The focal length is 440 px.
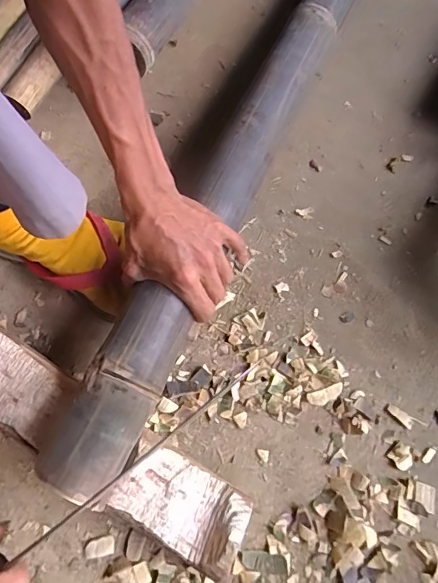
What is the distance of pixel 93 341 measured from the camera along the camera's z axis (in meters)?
0.485

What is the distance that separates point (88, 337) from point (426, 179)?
43.6cm

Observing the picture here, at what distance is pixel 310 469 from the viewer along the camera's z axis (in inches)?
17.85

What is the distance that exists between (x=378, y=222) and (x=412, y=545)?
313 mm

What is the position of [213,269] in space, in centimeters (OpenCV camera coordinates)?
(-0.6, -2.2, 39.0)

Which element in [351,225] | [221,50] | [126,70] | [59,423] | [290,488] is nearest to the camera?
[126,70]

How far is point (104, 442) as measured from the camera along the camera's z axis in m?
0.353

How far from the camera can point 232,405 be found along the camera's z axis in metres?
0.463

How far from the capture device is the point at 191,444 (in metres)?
0.456

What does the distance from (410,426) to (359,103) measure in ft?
1.285

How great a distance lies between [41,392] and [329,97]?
1.605 ft

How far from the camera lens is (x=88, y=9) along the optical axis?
0.271 meters

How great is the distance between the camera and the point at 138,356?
37.2 centimetres

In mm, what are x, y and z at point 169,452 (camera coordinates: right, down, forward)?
(-45, 136, 408)

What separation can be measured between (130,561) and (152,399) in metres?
0.156

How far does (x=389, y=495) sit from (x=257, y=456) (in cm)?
12.4

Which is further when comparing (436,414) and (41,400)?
(436,414)

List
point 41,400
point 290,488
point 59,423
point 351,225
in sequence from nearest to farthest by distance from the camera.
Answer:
point 59,423 < point 41,400 < point 290,488 < point 351,225

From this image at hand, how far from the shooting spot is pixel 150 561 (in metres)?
0.428

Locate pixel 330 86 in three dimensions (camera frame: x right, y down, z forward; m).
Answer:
(0.149, -0.278, 0.558)

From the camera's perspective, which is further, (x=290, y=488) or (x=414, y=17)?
(x=414, y=17)

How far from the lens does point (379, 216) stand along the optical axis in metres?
0.513

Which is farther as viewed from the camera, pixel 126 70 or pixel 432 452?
pixel 432 452
